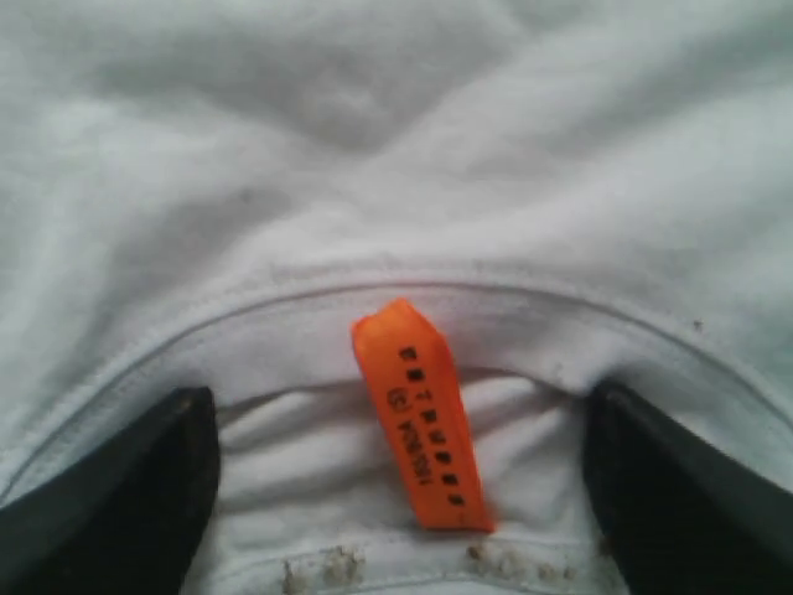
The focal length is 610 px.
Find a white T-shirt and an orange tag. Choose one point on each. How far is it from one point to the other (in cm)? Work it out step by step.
White T-shirt: at (236, 174), depth: about 10.5 cm
Orange tag: at (405, 362), depth: about 10.1 cm
Gap across the image: about 4.3 cm
Depth gap = 10.5 - 10.1 = 0.4 cm
Total distance = sqrt(gap across the image^2 + depth gap^2) = sqrt(4.3^2 + 0.4^2) = 4.3 cm
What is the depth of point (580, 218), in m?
0.11
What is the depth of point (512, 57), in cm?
10.7
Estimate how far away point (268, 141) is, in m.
0.11
